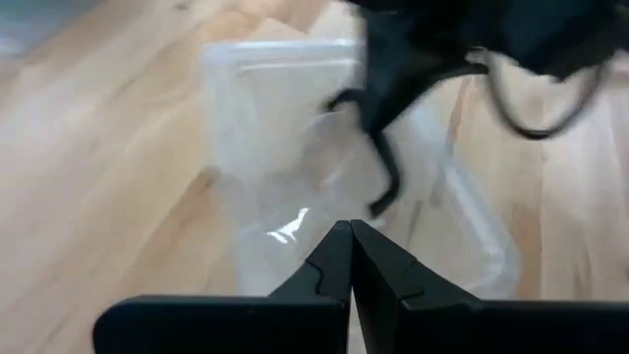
Say how much deeper the point at column 371, row 171 sits than the point at column 214, row 260. Roughly is fine. Answer in a sentence.
Answer:
Along the optical axis, the point at column 371, row 171 is offset behind the point at column 214, row 260 by 6 cm.
Tell me how much more distant the point at column 525, row 187 is than the point at column 40, row 294. Roughly is fine. Answer in a sentence.
Answer:
The depth gap between the point at column 40, row 294 and the farther point at column 525, row 187 is 11 cm.
Which one is closer to the lens, the point at column 374, row 312 or the point at column 538, row 105, in this image? Answer in a sentence.
Answer:
In the depth comparison of the point at column 374, row 312 and the point at column 538, row 105, the closer one is the point at column 374, row 312.
How far away from the viewer does the point at column 158, row 107 sit? Roughly is fine. Answer in a sentence.
Answer:
The point at column 158, row 107 sits 24 cm from the camera.
